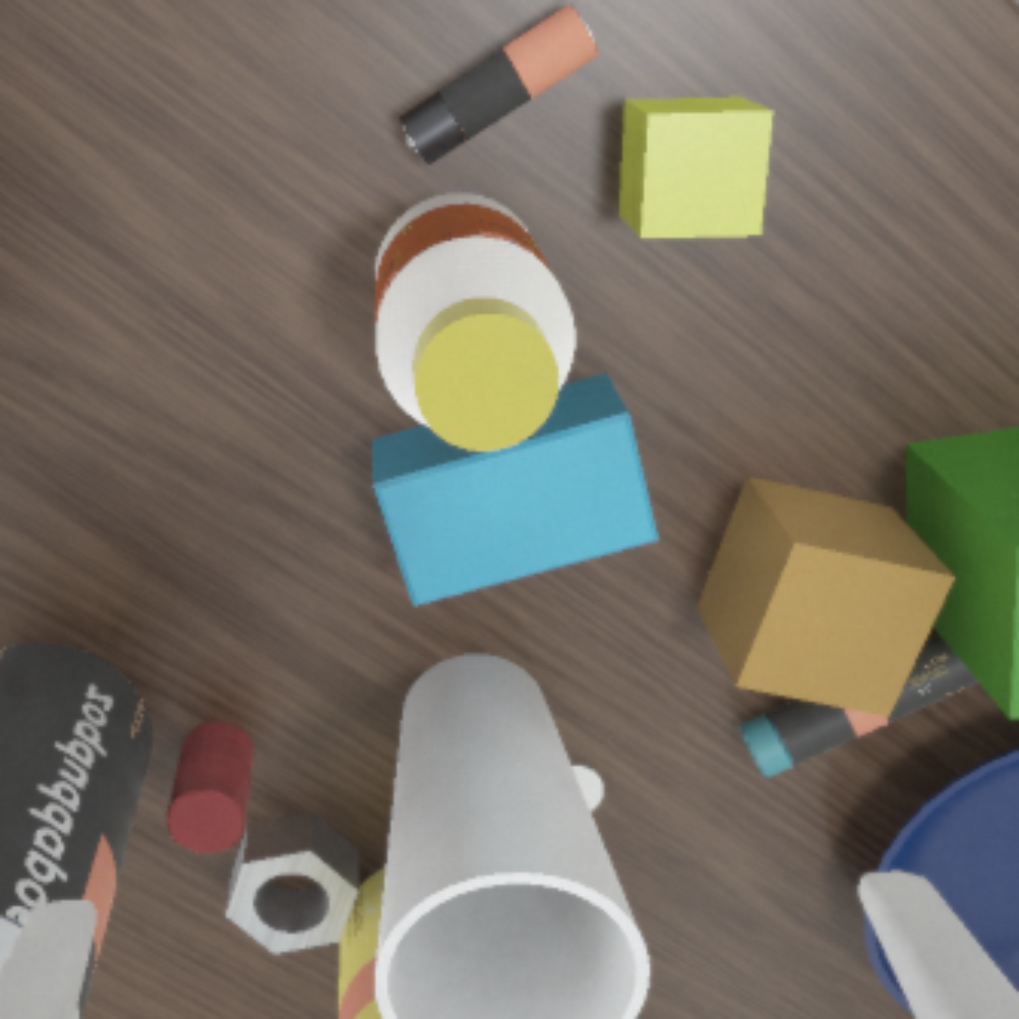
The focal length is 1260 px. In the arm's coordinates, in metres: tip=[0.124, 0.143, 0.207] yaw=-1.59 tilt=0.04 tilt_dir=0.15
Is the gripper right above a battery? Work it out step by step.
Battery: pixel (498, 83)
Going straight down, the gripper lands at: (420, 418)
Offset right in the picture ≈ 0.023 m
Offset up in the picture ≈ 0.067 m
Picture right, in the arm's axes = (cos(yaw), sin(yaw)) = (cos(-1.59), sin(-1.59)) = (-0.019, -1.000)
Picture up, in the arm's axes = (-sin(yaw), cos(yaw)) = (1.000, -0.019)
Move = offset right × picture right + offset up × picture up = 0.023 × (-0.019, -1.000) + 0.067 × (1.000, -0.019) = (0.067, -0.024) m
Target = tip + move = (0.124, 0.143) + (0.067, -0.024) = (0.191, 0.119) m
Length of the move = √(0.067² + (-0.024)²) = 0.071 m
Lined up (within 0.02 m)? 0.071 ≥ 0.02, so no
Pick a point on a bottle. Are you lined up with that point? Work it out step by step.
Bottle: pixel (471, 321)
Going straight down, the gripper lands at: (420, 418)
Offset right in the picture ≈ 0.009 m
Offset up in the picture ≈ 0.029 m
Picture right, in the arm's axes = (cos(yaw), sin(yaw)) = (cos(-1.59), sin(-1.59)) = (-0.019, -1.000)
Picture up, in the arm's axes = (-sin(yaw), cos(yaw)) = (1.000, -0.019)
Move = offset right × picture right + offset up × picture up = 0.009 × (-0.019, -1.000) + 0.029 × (1.000, -0.019) = (0.029, -0.010) m
Target = tip + move = (0.124, 0.143) + (0.029, -0.010) = (0.153, 0.133) m
Length of the move = √(0.029² + (-0.010)²) = 0.031 m
Lined up (within 0.02 m)? 0.031 ≥ 0.02, so no
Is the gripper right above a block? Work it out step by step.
Block: pixel (514, 495)
Going straight down, the gripper lands at: (420, 418)
Offset right in the picture ≈ 0.025 m
Offset up in the picture ≈ -0.035 m
Picture right, in the arm's axes = (cos(yaw), sin(yaw)) = (cos(-1.59), sin(-1.59)) = (-0.019, -1.000)
Picture up, in the arm's axes = (-sin(yaw), cos(yaw)) = (1.000, -0.019)
Move = offset right × picture right + offset up × picture up = 0.025 × (-0.019, -1.000) + (-0.035) × (1.000, -0.019) = (-0.035, -0.024) m
Target = tip + move = (0.124, 0.143) + (-0.035, -0.024) = (0.089, 0.119) m
Length of the move = √((-0.035)² + (-0.024)²) = 0.042 m
Lined up (within 0.02 m)? 0.042 ≥ 0.02, so no
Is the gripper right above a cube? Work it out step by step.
Cube: pixel (822, 596)
Going straight down, the gripper lands at: (420, 418)
Offset right in the picture ≈ 0.106 m
Offset up in the picture ≈ -0.063 m
Picture right, in the arm's axes = (cos(yaw), sin(yaw)) = (cos(-1.59), sin(-1.59)) = (-0.019, -1.000)
Picture up, in the arm's axes = (-sin(yaw), cos(yaw)) = (1.000, -0.019)
Move = offset right × picture right + offset up × picture up = 0.106 × (-0.019, -1.000) + (-0.063) × (1.000, -0.019) = (-0.065, -0.105) m
Target = tip + move = (0.124, 0.143) + (-0.065, -0.105) = (0.059, 0.038) m
Length of the move = √((-0.065)² + (-0.105)²) = 0.123 m
Lined up (within 0.02 m)? 0.123 ≥ 0.02, so no
